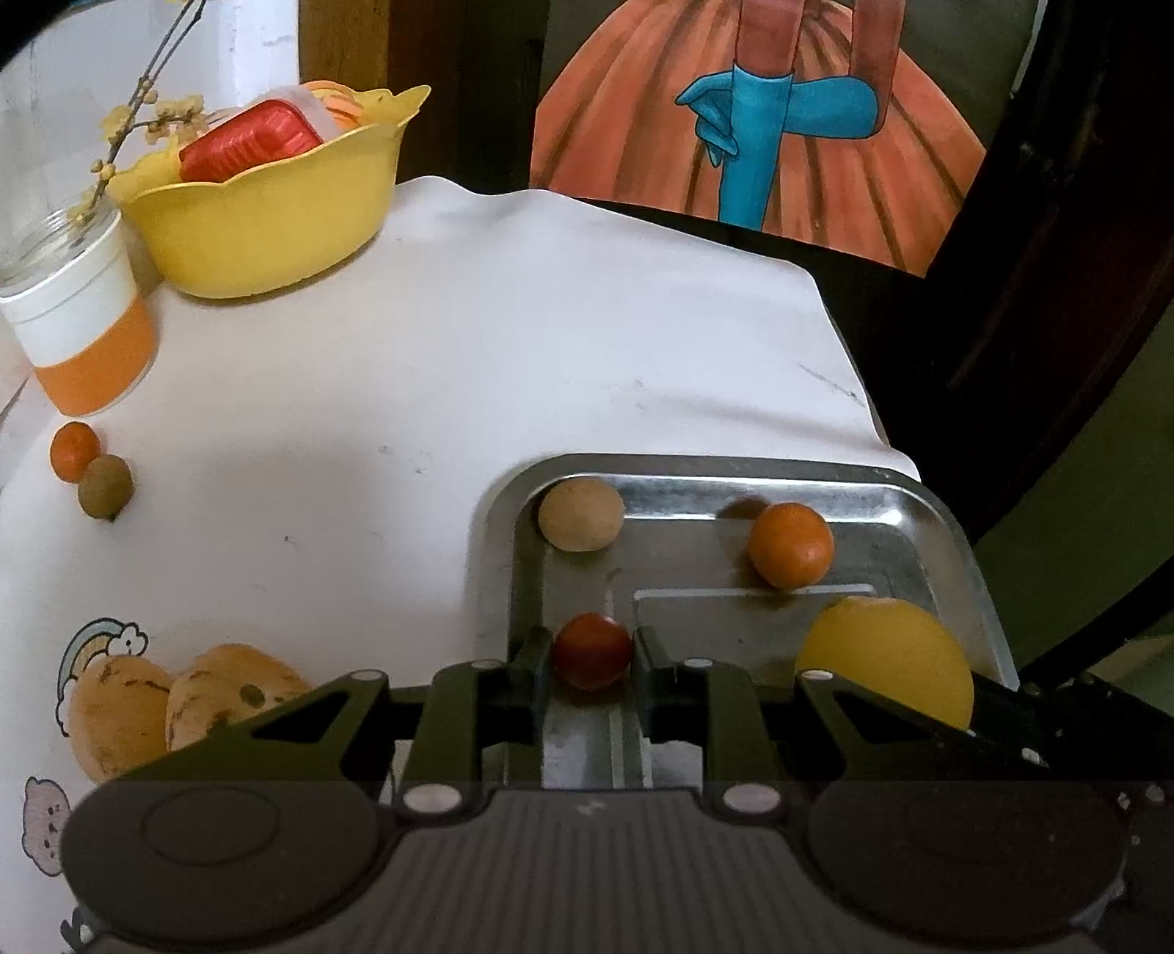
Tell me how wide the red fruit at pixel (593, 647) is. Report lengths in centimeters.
2.1 cm.

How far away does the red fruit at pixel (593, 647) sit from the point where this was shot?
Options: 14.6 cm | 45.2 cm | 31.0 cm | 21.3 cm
14.6 cm

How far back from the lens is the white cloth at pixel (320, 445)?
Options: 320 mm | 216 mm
216 mm

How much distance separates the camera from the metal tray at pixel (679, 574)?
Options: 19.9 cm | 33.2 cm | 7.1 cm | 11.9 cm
19.9 cm

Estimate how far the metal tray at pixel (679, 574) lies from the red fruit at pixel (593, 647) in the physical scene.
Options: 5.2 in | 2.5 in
2.5 in

